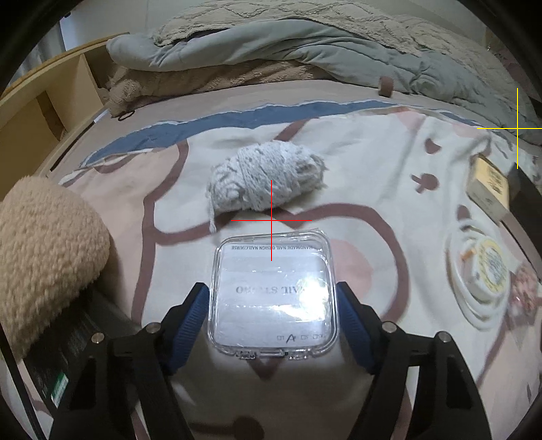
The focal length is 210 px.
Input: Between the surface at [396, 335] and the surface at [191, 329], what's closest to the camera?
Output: surface at [396, 335]
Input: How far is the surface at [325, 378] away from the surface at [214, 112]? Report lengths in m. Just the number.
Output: 0.355
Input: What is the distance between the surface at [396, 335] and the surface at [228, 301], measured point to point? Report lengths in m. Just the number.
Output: 0.089
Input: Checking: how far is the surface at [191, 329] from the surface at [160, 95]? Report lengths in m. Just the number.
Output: 0.542
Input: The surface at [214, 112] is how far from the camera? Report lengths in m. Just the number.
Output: 0.285
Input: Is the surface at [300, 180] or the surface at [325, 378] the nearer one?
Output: surface at [325, 378]
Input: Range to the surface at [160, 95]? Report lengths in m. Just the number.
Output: 0.384
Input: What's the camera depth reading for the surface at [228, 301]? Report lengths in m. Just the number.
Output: 0.115
